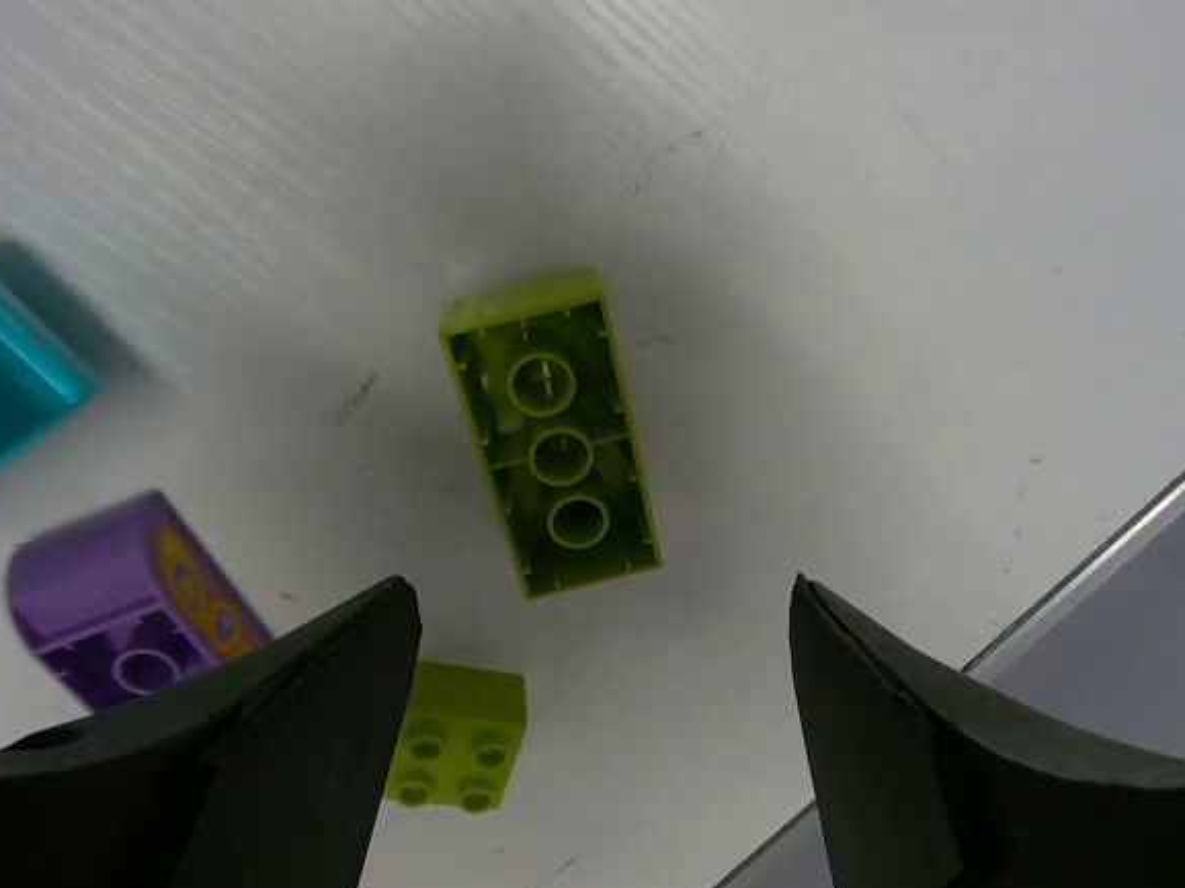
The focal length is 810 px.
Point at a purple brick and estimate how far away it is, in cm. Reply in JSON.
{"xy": [128, 610], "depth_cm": 16.3}
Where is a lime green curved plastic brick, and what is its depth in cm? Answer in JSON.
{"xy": [527, 347], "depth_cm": 15.3}
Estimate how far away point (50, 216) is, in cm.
14.6
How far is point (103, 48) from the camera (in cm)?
13.5
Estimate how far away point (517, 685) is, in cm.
21.5
